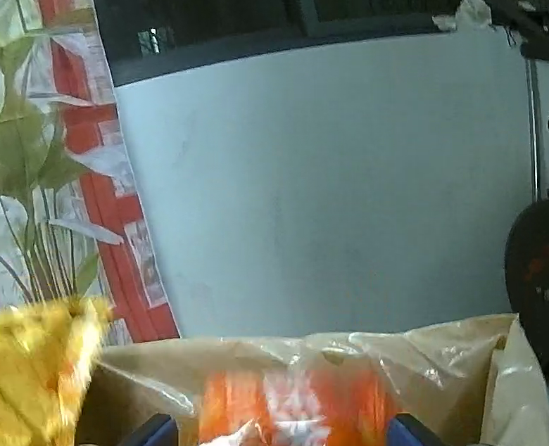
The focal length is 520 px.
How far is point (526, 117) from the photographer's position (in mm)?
1434

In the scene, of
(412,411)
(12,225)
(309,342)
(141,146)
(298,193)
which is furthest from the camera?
(298,193)

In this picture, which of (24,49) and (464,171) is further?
(464,171)

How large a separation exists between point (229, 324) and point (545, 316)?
809 millimetres

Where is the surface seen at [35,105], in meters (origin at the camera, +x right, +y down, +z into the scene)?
(-0.344, -0.180, 0.697)

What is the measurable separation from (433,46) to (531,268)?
643 mm

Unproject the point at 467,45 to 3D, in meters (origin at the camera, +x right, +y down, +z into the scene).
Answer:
(0.536, -0.516, 1.360)

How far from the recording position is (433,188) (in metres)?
1.360

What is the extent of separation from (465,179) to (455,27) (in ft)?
1.466

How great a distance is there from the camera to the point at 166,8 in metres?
1.269

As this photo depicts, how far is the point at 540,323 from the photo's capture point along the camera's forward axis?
124.3 centimetres

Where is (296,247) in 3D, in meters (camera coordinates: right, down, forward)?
(0.053, 0.059, 1.257)

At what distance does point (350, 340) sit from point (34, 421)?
0.160 m

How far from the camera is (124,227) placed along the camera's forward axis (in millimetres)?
821

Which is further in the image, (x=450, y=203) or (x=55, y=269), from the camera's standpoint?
(x=450, y=203)

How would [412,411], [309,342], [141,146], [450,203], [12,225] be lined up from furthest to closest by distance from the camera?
[450,203], [141,146], [12,225], [309,342], [412,411]

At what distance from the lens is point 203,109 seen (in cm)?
115.0

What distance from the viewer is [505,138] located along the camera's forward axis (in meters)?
1.417

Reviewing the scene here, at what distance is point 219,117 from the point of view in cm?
116.5

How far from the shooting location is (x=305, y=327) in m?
1.290

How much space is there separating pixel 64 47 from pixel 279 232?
67.3 centimetres
